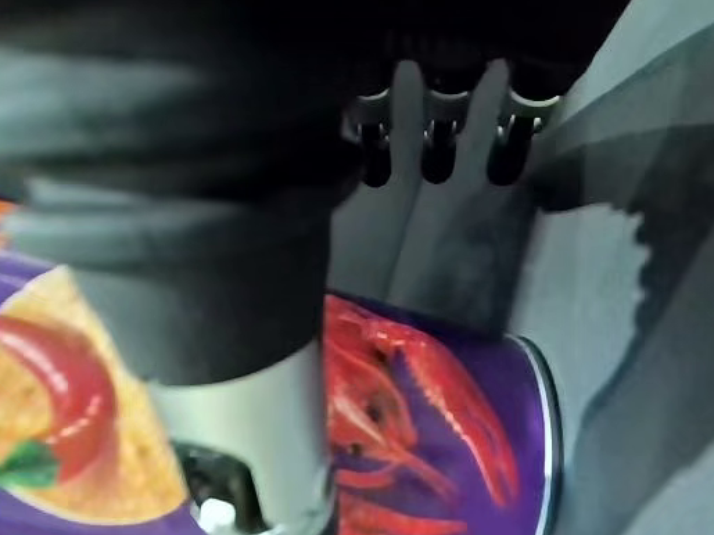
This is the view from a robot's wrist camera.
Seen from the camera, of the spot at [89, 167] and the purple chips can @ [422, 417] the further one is the purple chips can @ [422, 417].
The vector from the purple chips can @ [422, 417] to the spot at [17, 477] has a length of 9.4 cm.
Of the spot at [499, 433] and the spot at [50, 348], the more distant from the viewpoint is the spot at [499, 433].
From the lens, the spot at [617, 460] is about 10.4 cm away.
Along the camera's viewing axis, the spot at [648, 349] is 10.3 cm out.
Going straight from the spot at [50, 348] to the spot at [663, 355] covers 14.1 cm.
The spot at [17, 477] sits 9.1 cm from the camera.
